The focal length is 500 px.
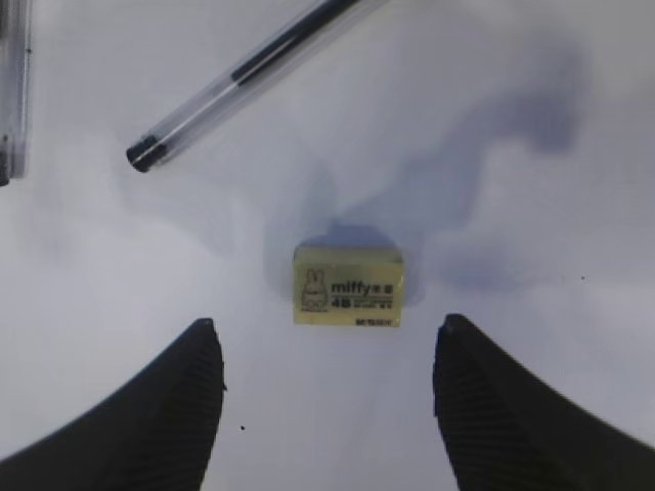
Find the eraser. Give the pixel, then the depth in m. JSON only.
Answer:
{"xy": [348, 287], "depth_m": 0.144}

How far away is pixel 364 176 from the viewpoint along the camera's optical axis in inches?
5.69

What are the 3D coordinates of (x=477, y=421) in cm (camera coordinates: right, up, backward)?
(2.7, -3.5, -9.1)

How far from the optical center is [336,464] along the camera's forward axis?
183 millimetres

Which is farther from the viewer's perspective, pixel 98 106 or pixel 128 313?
pixel 128 313

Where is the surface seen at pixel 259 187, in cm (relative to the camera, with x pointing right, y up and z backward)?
(-2.1, 1.1, -14.7)

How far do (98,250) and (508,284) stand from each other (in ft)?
0.42

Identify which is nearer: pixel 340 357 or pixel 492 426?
pixel 492 426

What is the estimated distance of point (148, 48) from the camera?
13.6 centimetres

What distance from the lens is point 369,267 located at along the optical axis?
0.14 m

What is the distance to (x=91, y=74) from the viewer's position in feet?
0.46

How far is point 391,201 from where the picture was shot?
0.481 ft

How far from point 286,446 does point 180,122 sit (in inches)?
4.66

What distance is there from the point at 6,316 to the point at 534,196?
0.17 m

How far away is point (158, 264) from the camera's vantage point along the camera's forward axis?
0.16 metres

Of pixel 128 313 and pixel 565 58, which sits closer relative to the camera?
pixel 565 58

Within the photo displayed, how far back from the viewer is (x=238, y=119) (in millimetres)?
141

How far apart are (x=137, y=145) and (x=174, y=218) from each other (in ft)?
0.08
